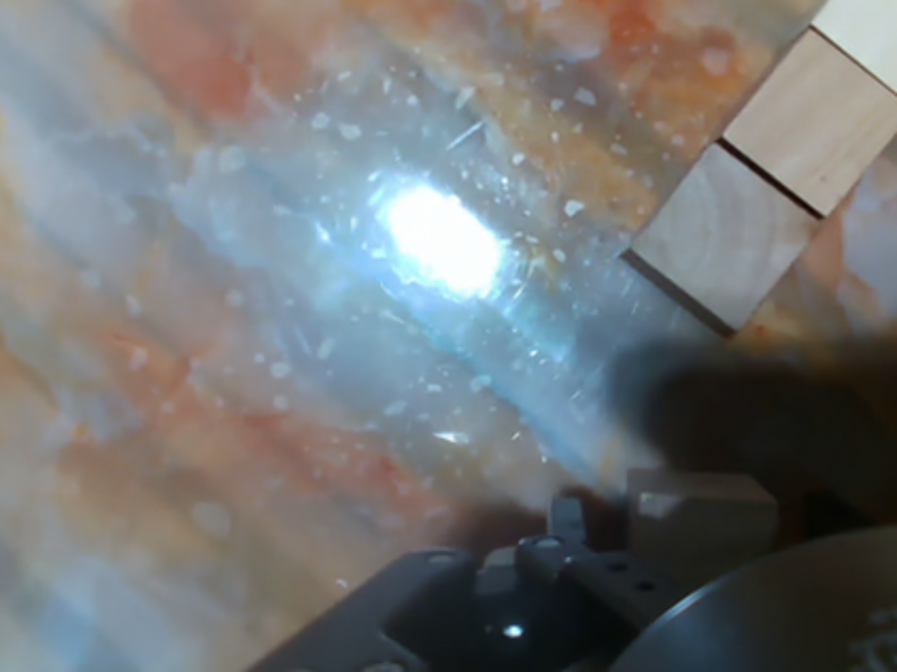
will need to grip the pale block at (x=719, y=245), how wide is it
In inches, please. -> roughly 1.2in
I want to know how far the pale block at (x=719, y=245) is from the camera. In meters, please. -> roughly 0.207m
